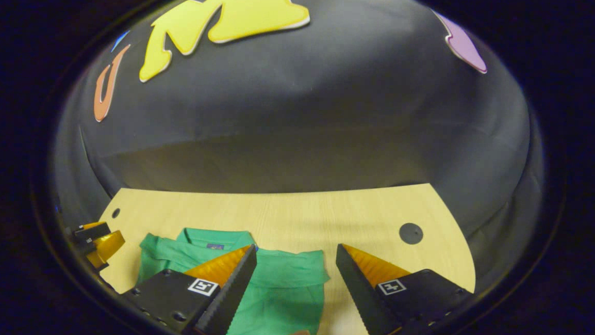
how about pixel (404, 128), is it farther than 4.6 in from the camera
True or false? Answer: true
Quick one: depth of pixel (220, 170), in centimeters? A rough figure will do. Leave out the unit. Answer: 32
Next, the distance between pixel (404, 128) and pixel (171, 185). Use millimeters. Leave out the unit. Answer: 568
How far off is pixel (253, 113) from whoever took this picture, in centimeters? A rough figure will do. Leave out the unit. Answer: 23
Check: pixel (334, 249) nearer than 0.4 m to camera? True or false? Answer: true
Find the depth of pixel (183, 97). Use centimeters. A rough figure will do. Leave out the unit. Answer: 20
